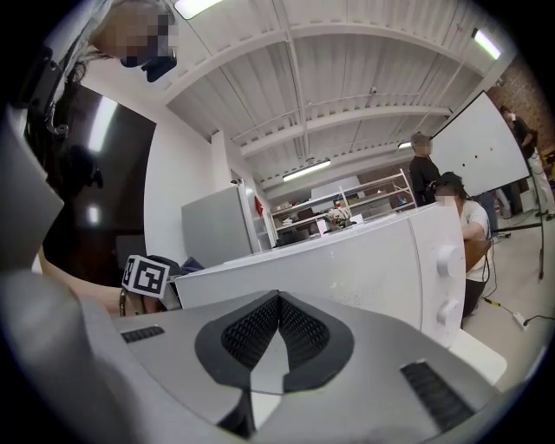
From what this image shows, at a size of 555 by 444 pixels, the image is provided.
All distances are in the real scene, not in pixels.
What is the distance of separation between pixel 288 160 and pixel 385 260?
3.343 meters

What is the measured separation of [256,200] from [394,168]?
5087 millimetres

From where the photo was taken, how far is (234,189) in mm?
853

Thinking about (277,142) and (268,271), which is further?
(277,142)

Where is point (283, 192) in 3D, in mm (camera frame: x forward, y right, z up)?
(3868, 123, 926)

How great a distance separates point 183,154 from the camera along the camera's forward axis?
3.616 ft

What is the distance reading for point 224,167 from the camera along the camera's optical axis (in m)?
1.564

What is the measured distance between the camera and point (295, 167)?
3.465 m

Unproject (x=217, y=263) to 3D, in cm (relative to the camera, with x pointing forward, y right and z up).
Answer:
(81.6, -41.7, -26.7)

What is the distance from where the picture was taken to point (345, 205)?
3.089 meters

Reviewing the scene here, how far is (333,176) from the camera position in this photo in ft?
11.693

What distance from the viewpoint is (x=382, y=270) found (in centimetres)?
11.6

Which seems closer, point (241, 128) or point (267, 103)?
point (267, 103)

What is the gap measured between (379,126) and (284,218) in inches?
136.23

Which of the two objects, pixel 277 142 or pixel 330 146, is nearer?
pixel 277 142

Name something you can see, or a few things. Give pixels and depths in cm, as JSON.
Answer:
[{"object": "microwave", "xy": [348, 269], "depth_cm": 12.6}]

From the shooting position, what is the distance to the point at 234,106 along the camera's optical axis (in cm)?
137.4

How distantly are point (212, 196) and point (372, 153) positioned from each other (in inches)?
170.75
